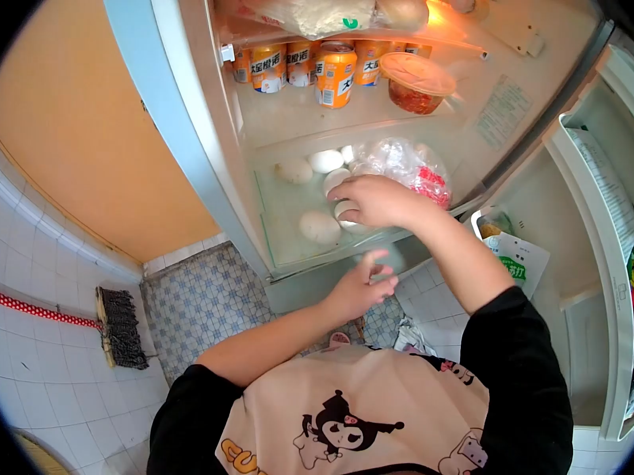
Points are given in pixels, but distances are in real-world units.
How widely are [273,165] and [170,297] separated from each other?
1.347 m

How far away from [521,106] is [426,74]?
0.187m

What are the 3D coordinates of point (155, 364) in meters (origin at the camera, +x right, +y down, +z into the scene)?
(-0.991, 0.766, 1.096)

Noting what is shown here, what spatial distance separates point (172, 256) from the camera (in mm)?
1398

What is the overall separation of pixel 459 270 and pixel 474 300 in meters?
0.050

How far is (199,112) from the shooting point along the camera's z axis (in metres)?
0.126

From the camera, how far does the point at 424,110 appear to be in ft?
1.246

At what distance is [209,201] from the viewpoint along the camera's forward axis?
0.205 m

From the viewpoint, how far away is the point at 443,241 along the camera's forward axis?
0.892 feet

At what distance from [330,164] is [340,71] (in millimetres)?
218

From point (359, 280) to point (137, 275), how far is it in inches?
62.65

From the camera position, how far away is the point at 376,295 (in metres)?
0.329

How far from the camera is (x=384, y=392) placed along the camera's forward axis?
226 millimetres

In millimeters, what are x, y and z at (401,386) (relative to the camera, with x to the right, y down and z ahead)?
(93, 169, 226)

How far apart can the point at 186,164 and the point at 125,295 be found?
4.610 ft

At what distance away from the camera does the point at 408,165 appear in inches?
18.29

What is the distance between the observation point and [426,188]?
0.450 m

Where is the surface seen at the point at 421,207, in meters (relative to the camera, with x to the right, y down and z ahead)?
(0.128, -0.038, 0.282)
